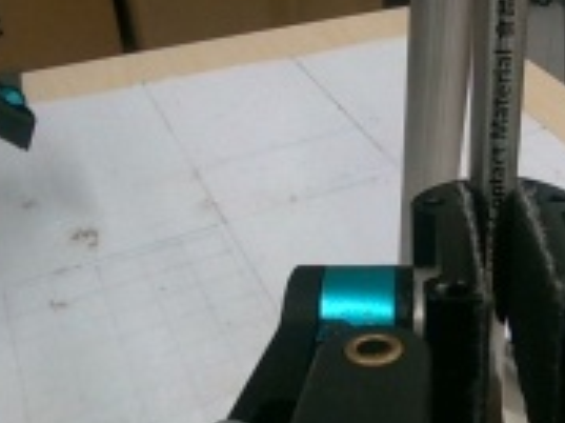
1. Estimate the distance from the camera to the point at (200, 235). Don't use digits.
forty-four centimetres
2. Is the point at (550, 361) in excess of 10 centimetres from the lens?
no
3. Find the distance between the point at (102, 39) and the camera. Don't use digits.
two hundred three centimetres
4. I want to know how far the point at (115, 149) is from the camera. Don't use digits.
fifty-two centimetres
5. What distance separates the point at (317, 52) from the camera? Don't use digits.
sixty-six centimetres
